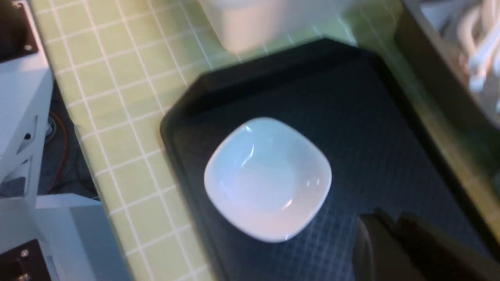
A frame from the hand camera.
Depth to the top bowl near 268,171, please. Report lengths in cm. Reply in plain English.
Looking through the camera, the top bowl near 268,171 is about 41.9 centimetres away.
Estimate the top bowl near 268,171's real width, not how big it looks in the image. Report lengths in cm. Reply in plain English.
Side to side, the width of the top bowl near 268,171 is about 13.1 centimetres.
